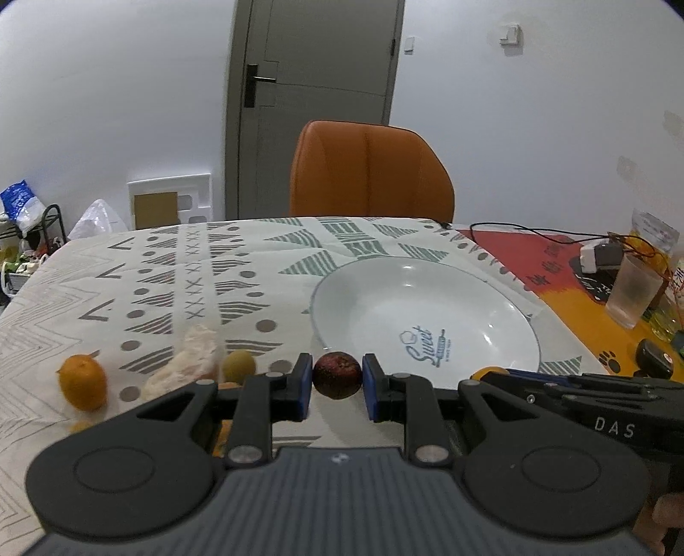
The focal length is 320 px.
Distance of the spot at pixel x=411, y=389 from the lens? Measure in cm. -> around 9.5 centimetres
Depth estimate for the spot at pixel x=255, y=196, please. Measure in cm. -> around 162.0 centimetres
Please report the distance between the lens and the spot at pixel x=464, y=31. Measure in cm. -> around 93.8 centimetres
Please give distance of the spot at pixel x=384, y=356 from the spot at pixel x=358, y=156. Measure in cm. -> around 63.8 centimetres
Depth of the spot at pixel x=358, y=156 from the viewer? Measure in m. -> around 0.768 metres
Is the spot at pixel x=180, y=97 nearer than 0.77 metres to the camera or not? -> no
